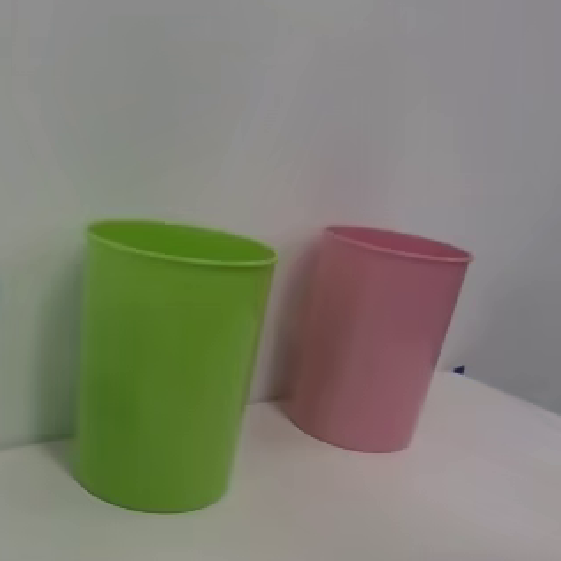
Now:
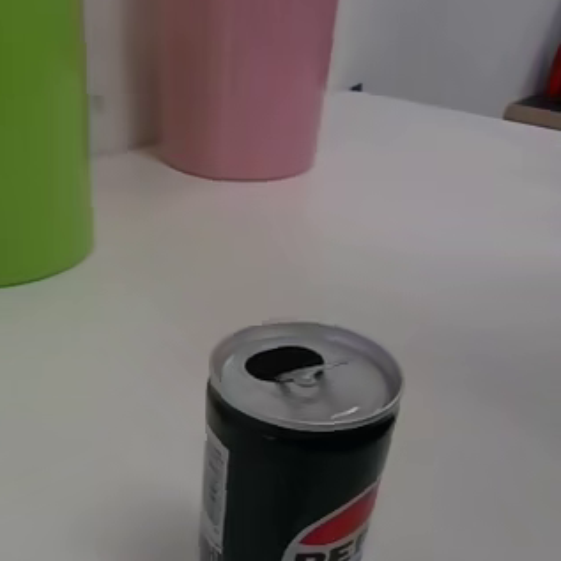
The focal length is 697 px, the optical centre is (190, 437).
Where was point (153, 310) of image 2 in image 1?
[267, 555]
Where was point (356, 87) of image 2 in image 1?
[459, 369]
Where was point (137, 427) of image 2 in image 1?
out of view
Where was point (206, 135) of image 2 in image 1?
[328, 410]
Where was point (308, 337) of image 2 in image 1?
out of view
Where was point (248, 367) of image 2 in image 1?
out of view
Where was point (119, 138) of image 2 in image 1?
[259, 392]
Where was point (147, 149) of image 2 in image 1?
[278, 403]
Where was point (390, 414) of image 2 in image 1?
out of view
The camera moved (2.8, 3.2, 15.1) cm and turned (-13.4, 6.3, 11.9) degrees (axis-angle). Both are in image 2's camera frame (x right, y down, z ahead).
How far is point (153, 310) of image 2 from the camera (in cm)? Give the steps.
In image 1: (267, 555)
Lens distortion: small
With the camera's turn undone = (267, 555) rotated by (13.4, -6.3, -11.9) degrees = (195, 381)
Disparity in y = 381 - 310 = 71 px
Pixels from centre = 381 - 437 = -56 px
Depth = (focal length * move down - pixels from centre * move ahead) / disparity = (697 * 3.2 - (-56) * 15.1) / 71 = (2230.4 - (-845.6)) / 71 = 3076 / 71 = 43.3 cm
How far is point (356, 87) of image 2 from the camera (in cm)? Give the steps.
In image 1: (459, 369)
Lens distortion: small
With the camera's turn undone = (459, 369) rotated by (13.4, -6.3, -11.9) degrees = (351, 155)
Disparity in y = 155 - 87 = 68 px
Pixels from centre = 155 - 437 = -282 px
Depth = (focal length * move down - pixels from centre * move ahead) / disparity = (697 * 3.2 - (-282) * 15.1) / 68 = (2230.4 - (-4258.2)) / 68 = 6488.6 / 68 = 95.4 cm
